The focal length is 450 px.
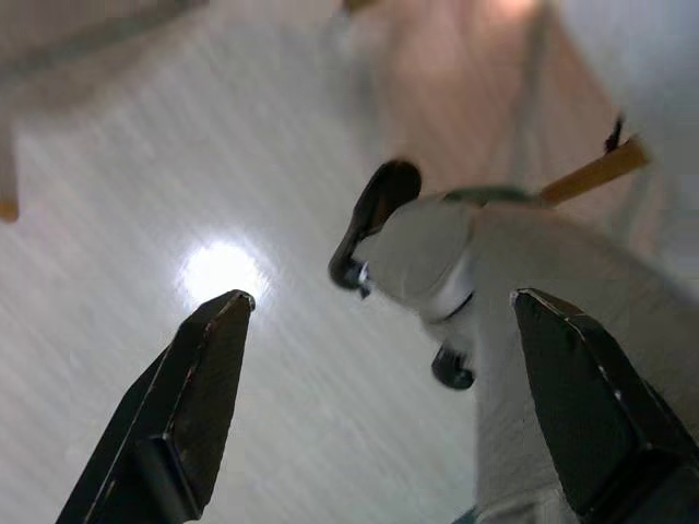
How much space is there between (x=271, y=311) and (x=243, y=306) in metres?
0.545

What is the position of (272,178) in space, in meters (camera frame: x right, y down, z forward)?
(-0.106, -0.110, 0.597)

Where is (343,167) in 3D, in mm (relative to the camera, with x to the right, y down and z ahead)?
(-11, -127, 609)

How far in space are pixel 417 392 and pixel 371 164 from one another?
1.180 ft

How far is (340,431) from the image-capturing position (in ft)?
2.268

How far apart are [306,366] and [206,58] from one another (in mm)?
438

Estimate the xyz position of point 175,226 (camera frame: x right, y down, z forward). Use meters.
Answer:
(-0.233, -0.045, 0.589)

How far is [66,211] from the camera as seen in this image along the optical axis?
1.847 feet

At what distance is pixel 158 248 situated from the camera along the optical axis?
1.941 feet

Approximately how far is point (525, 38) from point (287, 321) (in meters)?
0.524

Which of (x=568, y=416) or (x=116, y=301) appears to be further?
(x=116, y=301)

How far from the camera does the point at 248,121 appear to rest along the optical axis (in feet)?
1.897

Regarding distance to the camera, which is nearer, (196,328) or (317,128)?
(196,328)

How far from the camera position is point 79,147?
1.802 feet

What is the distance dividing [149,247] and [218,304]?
21.57 inches

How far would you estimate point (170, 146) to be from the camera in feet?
1.865

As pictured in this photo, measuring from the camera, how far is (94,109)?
547 mm

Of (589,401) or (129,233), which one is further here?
(129,233)

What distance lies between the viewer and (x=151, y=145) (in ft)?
1.849

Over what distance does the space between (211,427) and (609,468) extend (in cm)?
6.9

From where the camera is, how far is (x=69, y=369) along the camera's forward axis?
0.602 metres
